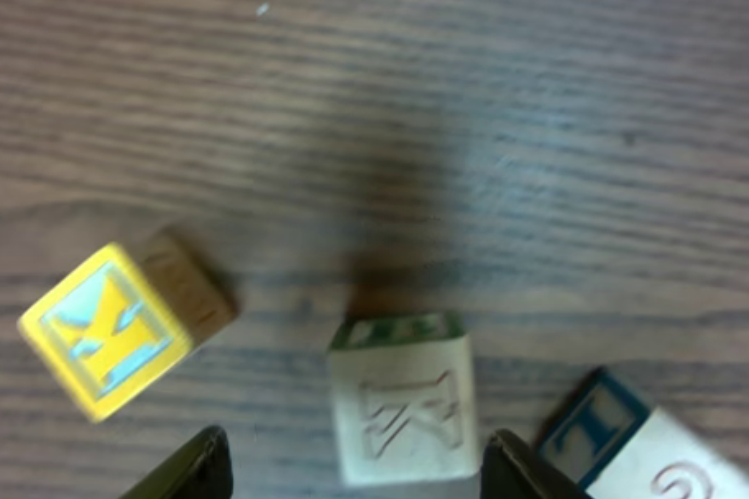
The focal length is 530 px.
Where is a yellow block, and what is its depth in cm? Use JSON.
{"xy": [107, 337], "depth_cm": 11.5}
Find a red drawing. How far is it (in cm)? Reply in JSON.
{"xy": [418, 404], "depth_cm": 11.0}
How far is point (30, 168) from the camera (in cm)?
14.5
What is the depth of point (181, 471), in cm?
7.4
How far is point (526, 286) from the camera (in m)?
0.135
